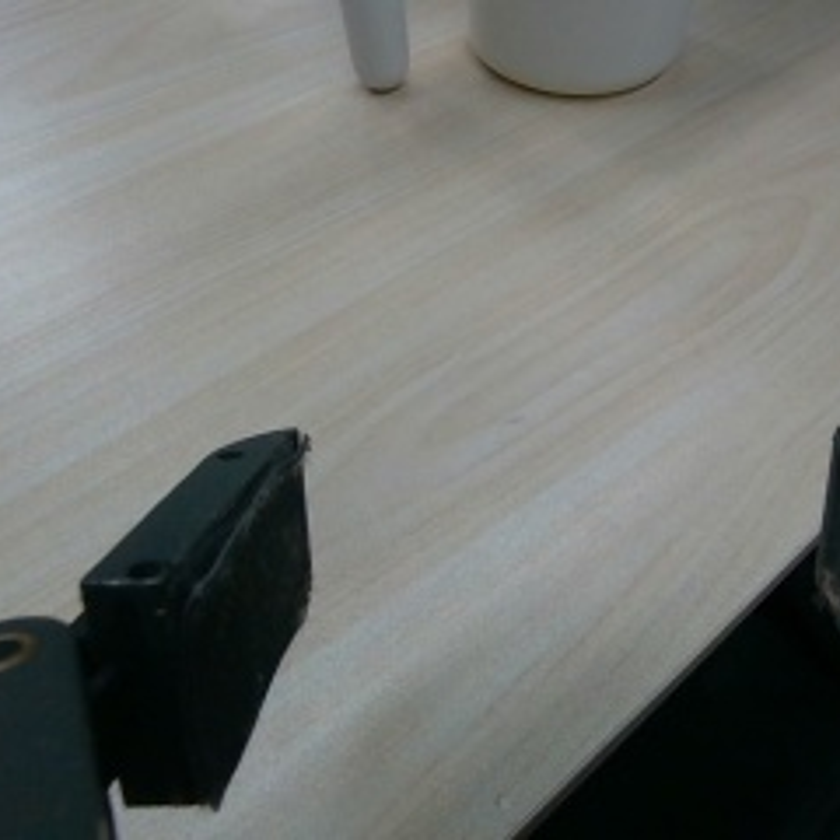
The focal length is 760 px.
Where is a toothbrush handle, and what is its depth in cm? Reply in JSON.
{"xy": [372, 43], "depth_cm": 22.0}
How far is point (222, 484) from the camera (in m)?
0.082
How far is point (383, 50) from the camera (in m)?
0.222
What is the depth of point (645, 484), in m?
0.152
